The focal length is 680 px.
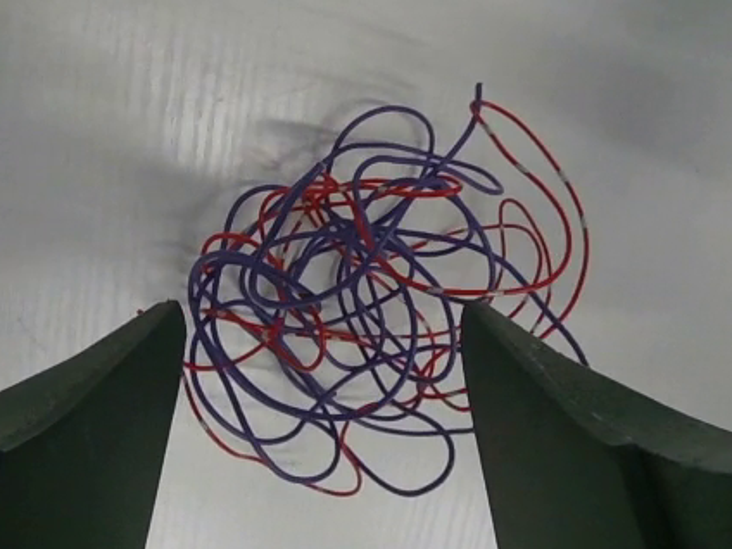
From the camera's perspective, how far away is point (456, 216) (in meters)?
0.251

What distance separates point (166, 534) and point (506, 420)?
160mm

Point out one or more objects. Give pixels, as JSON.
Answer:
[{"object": "cables", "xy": [366, 282]}]

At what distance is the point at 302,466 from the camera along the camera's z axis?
0.250 metres

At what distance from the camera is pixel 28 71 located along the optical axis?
16.9 cm

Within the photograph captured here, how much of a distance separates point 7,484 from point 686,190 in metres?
0.308

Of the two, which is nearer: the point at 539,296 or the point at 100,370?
the point at 100,370

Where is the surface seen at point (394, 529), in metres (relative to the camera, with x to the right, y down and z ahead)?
(0.011, 0.104, 0.282)

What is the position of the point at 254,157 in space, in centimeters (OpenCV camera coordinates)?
(-3.4, -3.6, 20.6)

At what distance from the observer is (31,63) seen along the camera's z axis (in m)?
0.168

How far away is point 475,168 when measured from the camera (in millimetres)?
249

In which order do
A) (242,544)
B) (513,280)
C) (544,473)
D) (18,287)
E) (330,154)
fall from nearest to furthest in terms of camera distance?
(544,473) → (18,287) → (330,154) → (242,544) → (513,280)

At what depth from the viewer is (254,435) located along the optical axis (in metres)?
0.235

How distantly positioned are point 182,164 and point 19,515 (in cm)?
13.9

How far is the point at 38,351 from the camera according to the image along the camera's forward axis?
0.191m

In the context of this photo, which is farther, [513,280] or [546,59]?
[513,280]

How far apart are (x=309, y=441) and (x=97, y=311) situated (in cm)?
9.3

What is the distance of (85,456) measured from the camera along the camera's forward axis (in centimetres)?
9.0
